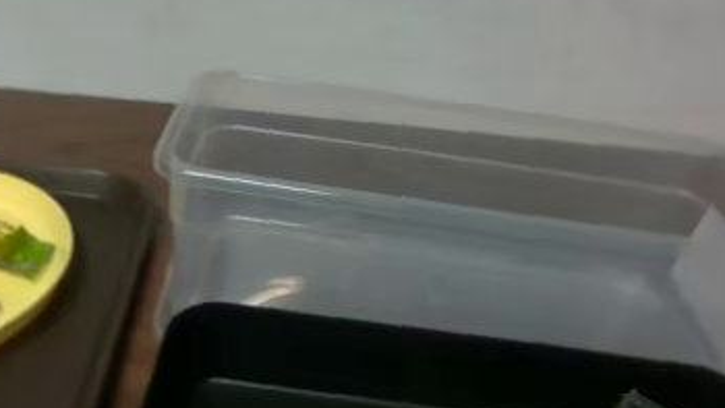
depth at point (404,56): 59.9 centimetres
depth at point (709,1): 61.0 centimetres
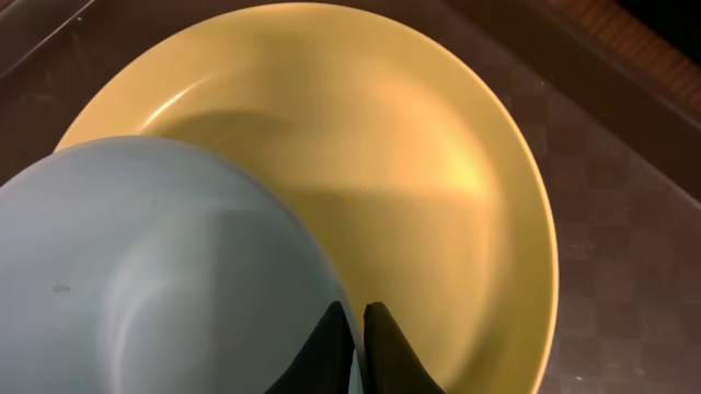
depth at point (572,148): 13.1 centimetres
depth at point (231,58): 15.0 centimetres
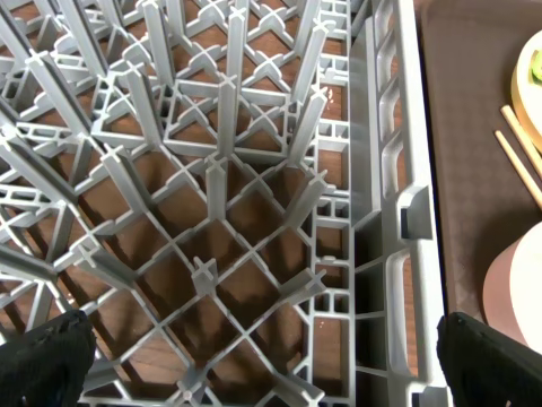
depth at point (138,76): 20.4 centimetres
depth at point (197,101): 30.1 centimetres
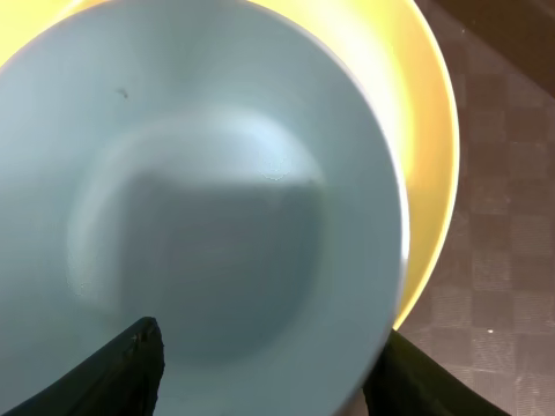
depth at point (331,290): 11.6 centimetres
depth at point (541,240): 12.8 centimetres
